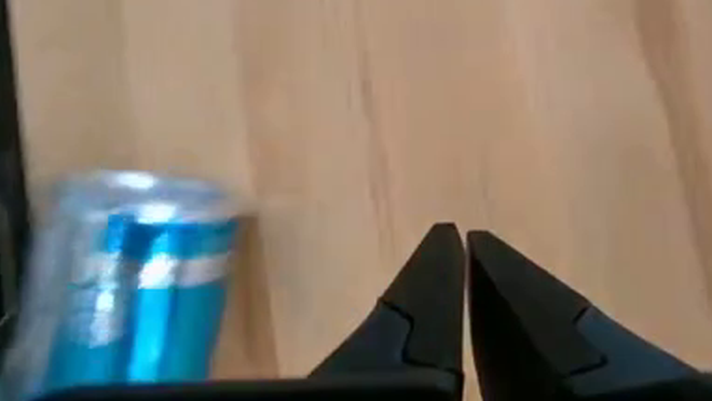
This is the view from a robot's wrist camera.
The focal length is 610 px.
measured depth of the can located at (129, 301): 181 millimeters
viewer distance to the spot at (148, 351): 180 millimeters
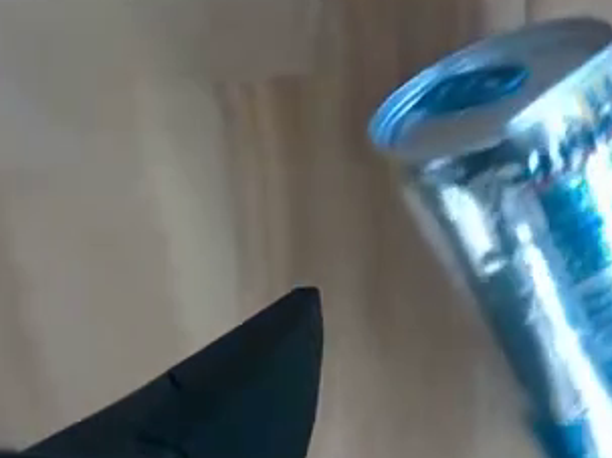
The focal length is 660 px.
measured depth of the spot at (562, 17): 142 millimeters
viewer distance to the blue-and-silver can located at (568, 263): 109 millimeters
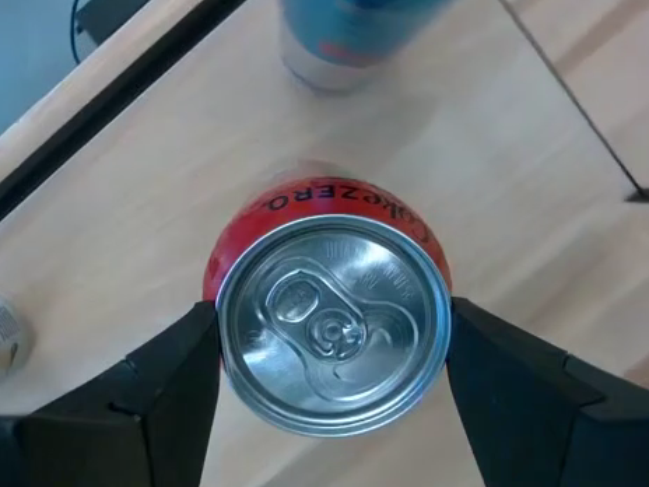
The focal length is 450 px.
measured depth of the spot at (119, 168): 213 millimeters
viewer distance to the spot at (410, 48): 219 millimeters
